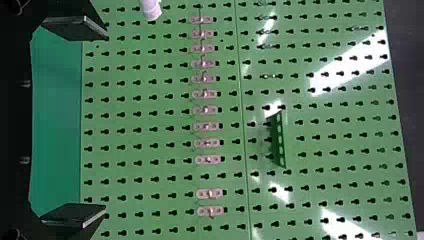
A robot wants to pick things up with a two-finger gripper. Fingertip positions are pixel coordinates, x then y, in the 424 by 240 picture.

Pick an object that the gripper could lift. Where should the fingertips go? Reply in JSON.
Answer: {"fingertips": [[271, 154], [295, 145]]}

